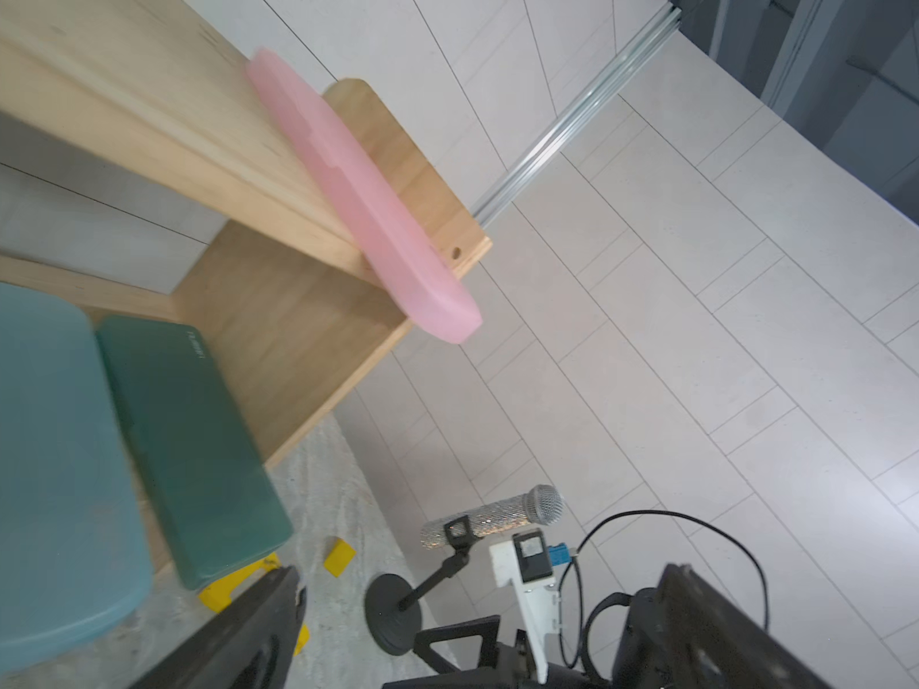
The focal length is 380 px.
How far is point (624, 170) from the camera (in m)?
0.680
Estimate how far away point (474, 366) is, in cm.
75.2
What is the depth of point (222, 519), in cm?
25.7
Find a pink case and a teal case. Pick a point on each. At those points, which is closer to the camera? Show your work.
Pink case: at (423, 285), depth ≈ 18.2 cm
Teal case: at (224, 520), depth ≈ 25.7 cm
Comparison: 18.2 < 25.7
Answer: pink case
